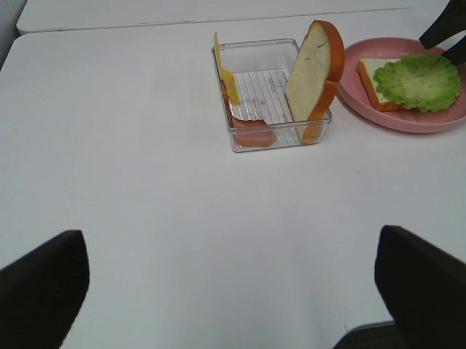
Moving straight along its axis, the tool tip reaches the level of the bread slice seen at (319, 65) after 0.345 meters.
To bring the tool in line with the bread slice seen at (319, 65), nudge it right.
